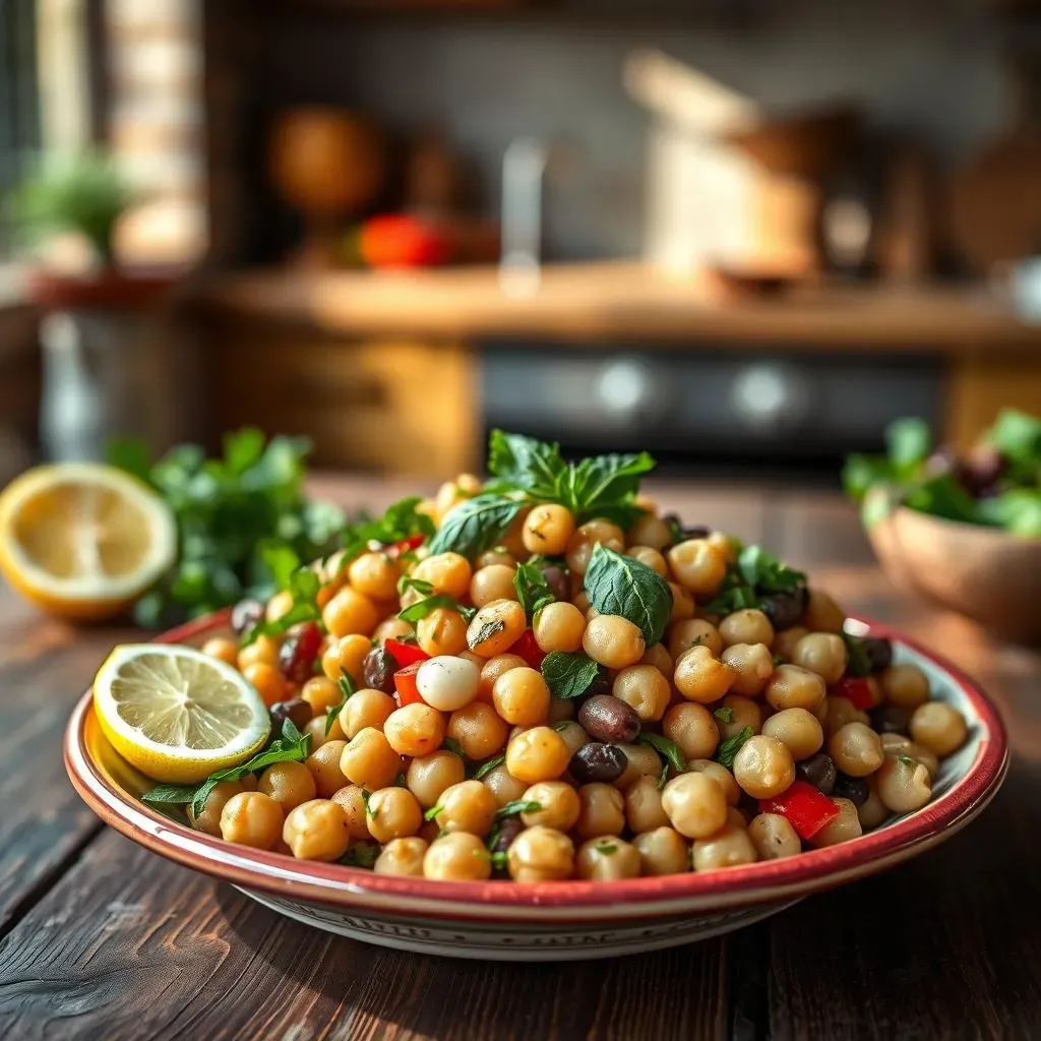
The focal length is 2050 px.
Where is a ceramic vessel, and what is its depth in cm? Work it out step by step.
Position in the image: (546, 904)
Edge pixels: (109, 823), (997, 787)
Size in the image = √((997 − 109)² + (823 − 787)²) = 889 px
Actual size ≈ 23.8 cm
Distance from the camera = focal length × actual size ÷ size in the image = 2050 × 23.8 ÷ 889 = 54.9 cm
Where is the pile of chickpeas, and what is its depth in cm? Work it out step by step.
Position in the image: (582, 741)
Edge pixels: (207, 648), (962, 721)
Size in the image = √((962 − 207)² + (721 − 648)²) = 759 px
Actual size ≈ 22.1 cm
Distance from the camera = focal length × actual size ÷ size in the image = 2050 × 22.1 ÷ 759 = 59.7 cm
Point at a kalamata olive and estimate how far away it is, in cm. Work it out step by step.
Position in the image: (300, 653)
Edge pixels: (290, 681), (311, 621)
Size in the image = √((311 − 290)² + (681 − 621)²) = 64 px
Actual size ≈ 2.0 cm
Distance from the camera = focal length × actual size ÷ size in the image = 2050 × 2.0 ÷ 64 = 64.1 cm
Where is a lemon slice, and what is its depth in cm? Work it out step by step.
Position in the image: (177, 712)
Edge pixels: (94, 683), (264, 741)
Size in the image = √((264 − 94)² + (741 − 683)²) = 180 px
Actual size ≈ 5.6 cm
Distance from the camera = focal length × actual size ÷ size in the image = 2050 × 5.6 ÷ 180 = 63.8 cm
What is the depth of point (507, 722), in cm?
59.0
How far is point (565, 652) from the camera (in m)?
0.602
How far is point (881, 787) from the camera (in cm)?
61.3
